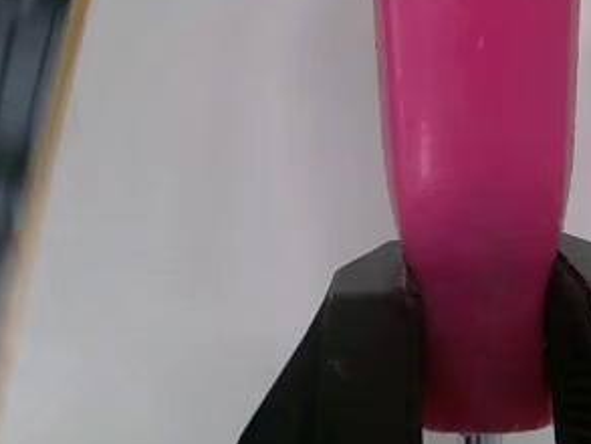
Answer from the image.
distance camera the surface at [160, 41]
Close to 12.9 cm.
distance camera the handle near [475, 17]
Close to 7.4 cm.
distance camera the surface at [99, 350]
Close to 14.0 cm.
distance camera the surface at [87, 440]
Close to 14.4 cm.
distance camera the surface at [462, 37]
Close to 7.4 cm.
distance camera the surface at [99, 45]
Close to 13.0 cm.
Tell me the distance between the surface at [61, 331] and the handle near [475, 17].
The distance is about 9.6 cm.
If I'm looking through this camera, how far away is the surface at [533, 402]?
8.3 cm.
